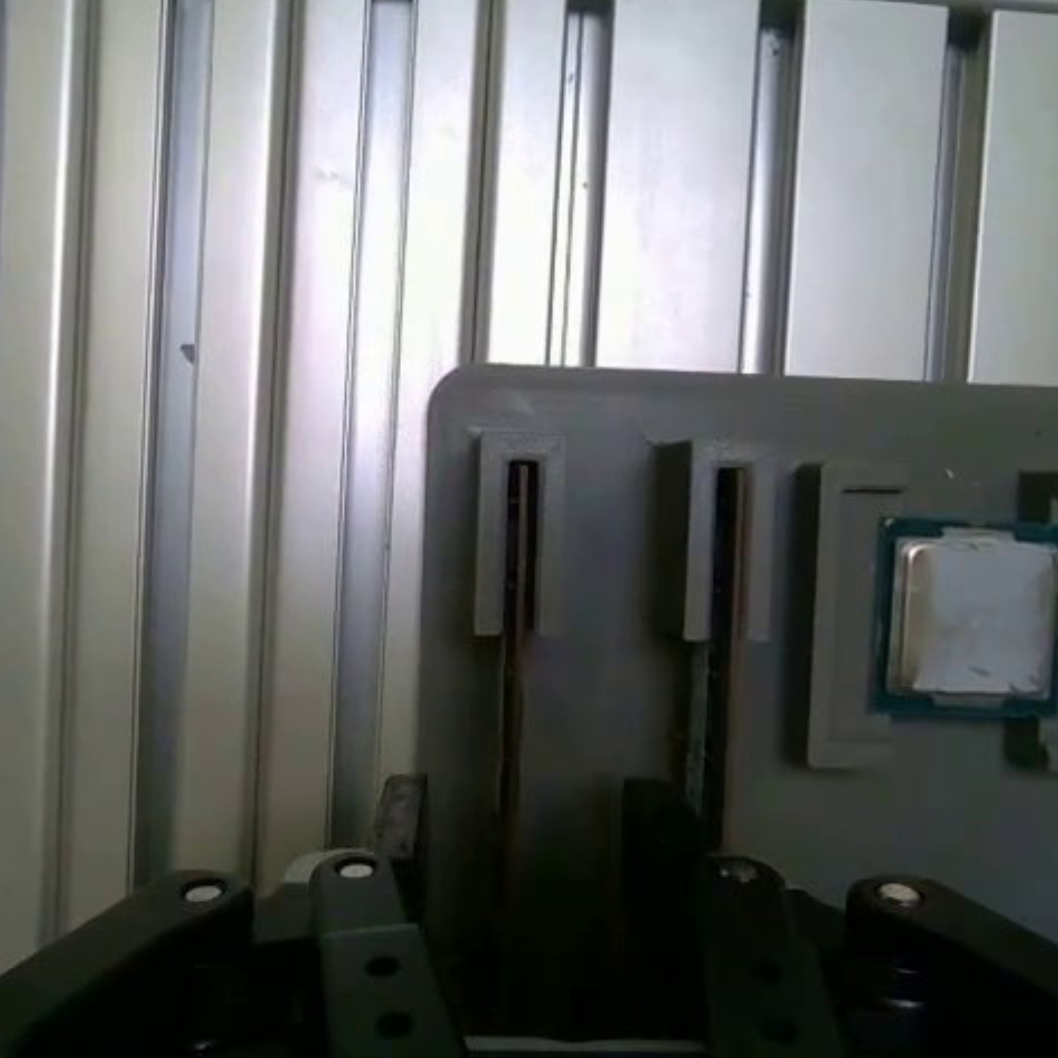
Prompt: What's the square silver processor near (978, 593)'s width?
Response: Approx. 0.032 m.

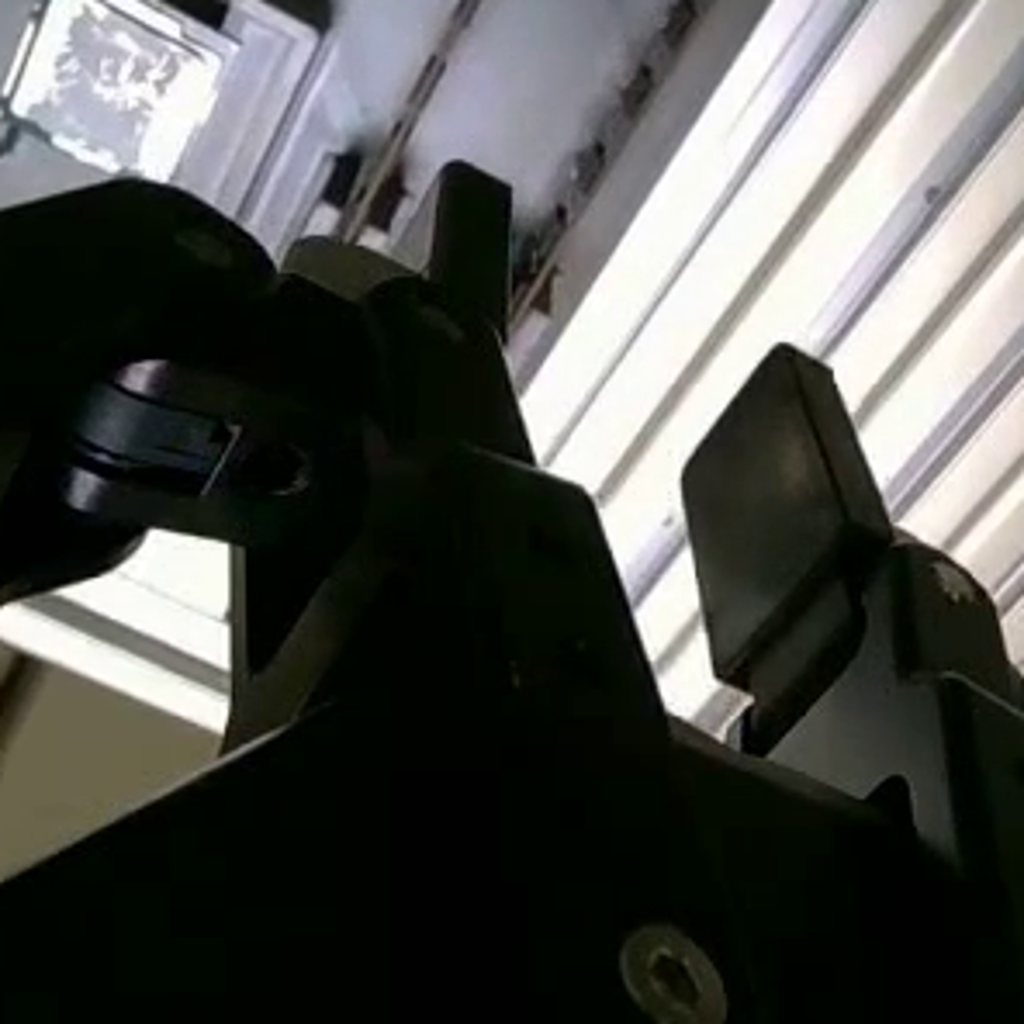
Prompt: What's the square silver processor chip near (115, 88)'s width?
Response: Approx. 0.035 m.

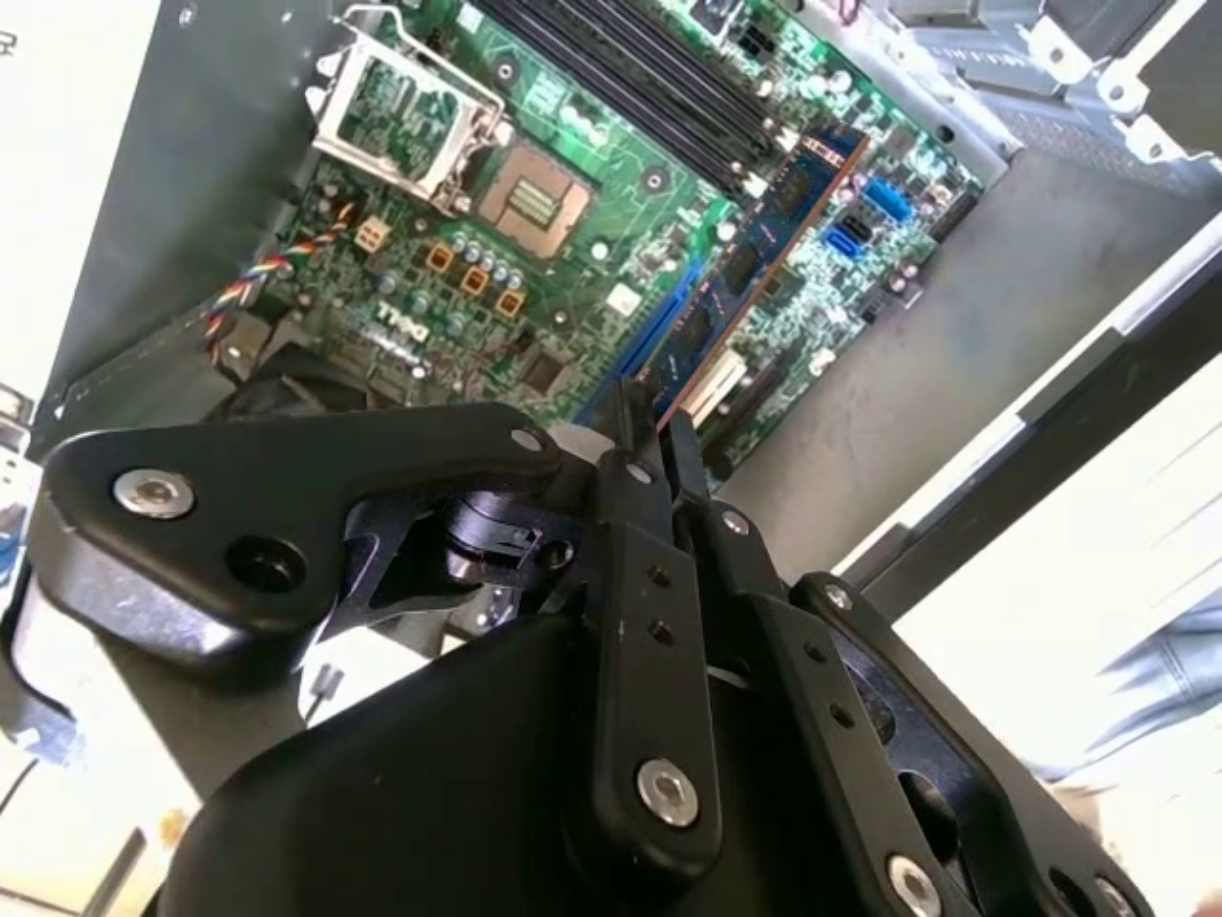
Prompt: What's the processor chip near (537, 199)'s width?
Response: Approx. 0.039 m.

